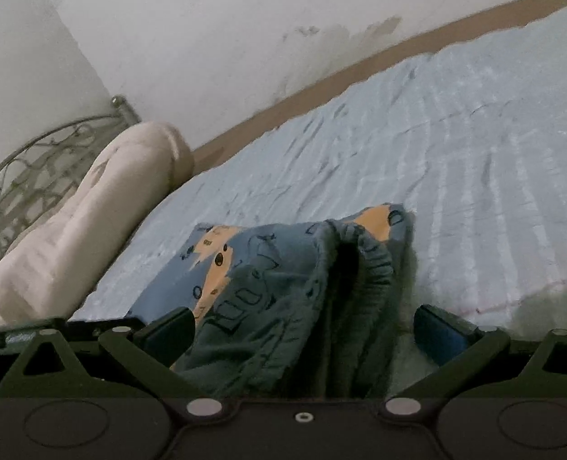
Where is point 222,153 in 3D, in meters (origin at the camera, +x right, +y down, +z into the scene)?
(-0.225, -0.277, 1.206)

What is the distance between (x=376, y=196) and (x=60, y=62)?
2.10 meters

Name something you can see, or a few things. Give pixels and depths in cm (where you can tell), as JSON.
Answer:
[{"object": "pants", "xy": [301, 279]}, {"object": "metal headboard", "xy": [29, 170], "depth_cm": 130.7}, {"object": "rolled cream quilt", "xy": [88, 224], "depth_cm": 66.9}]

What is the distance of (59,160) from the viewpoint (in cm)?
144.8

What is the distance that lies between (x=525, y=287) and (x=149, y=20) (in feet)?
6.04

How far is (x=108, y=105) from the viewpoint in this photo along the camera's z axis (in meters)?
1.73

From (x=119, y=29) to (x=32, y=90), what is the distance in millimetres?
583

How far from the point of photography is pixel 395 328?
0.14 meters

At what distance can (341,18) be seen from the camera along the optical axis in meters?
1.13

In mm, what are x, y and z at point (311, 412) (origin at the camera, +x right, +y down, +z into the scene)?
(5, 33, 55)

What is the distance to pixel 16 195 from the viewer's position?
1243 mm

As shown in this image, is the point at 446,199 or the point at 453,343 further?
the point at 446,199

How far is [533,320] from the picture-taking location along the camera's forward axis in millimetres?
95

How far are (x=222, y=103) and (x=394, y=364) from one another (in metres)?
1.66

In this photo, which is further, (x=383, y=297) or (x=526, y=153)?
(x=526, y=153)

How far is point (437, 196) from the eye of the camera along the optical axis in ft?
0.65

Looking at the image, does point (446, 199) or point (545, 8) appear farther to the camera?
point (545, 8)

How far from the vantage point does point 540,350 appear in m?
0.07
